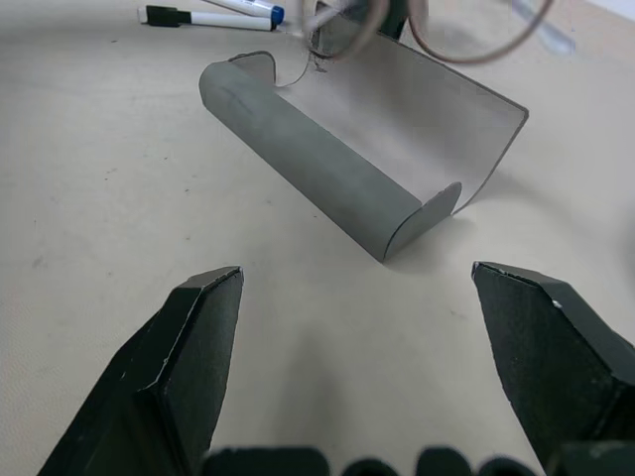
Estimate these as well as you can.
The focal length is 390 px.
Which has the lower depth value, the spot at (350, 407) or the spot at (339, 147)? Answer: the spot at (350, 407)
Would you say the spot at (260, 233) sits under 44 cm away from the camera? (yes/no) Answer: yes
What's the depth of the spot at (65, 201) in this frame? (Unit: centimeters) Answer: 17.5 cm
